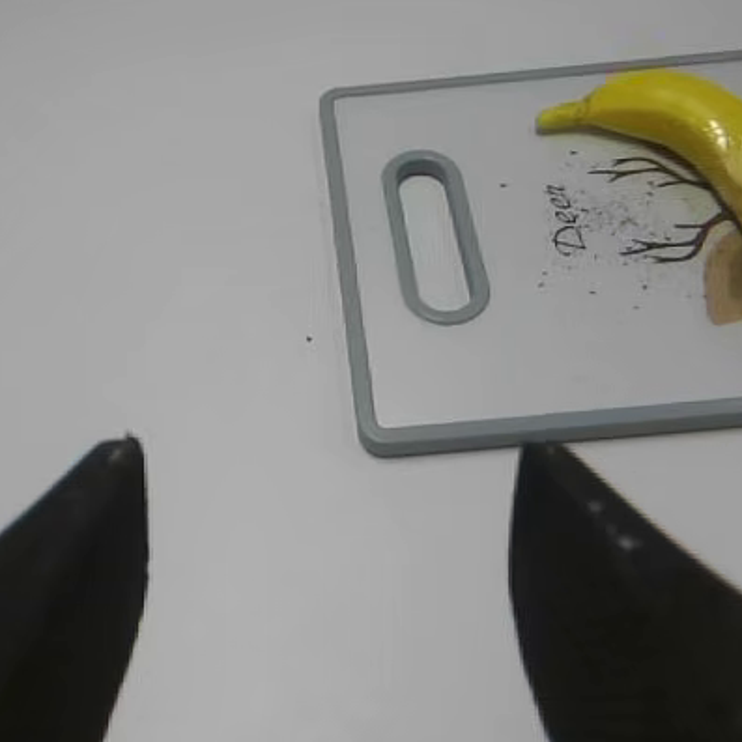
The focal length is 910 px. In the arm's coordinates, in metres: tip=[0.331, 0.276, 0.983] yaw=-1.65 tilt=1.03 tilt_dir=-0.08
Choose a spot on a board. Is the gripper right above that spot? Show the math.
Board: pixel (455, 427)
Spot straight below the gripper: below the image
Gap right in the image ~ 0.056 m
Gap up in the image ~ 0.135 m
Image right, in the arm's axes = (cos(yaw), sin(yaw)) = (cos(-1.65), sin(-1.65)) = (-0.079, -0.997)
Image up, in the arm's axes = (-sin(yaw), cos(yaw)) = (0.997, -0.079)
Move = gap right * image right + gap up * image up = 0.056 * (-0.079, -0.997) + 0.135 * (0.997, -0.079) = (0.130, -0.066) m
New position = tip + move = (0.331, 0.276) + (0.130, -0.066) = (0.461, 0.210) m
Distance to move = sqrt(0.130**2 + (-0.066)**2) = 0.146 m
Lined up (within 0.02 m)? 0.146 >= 0.02, so no
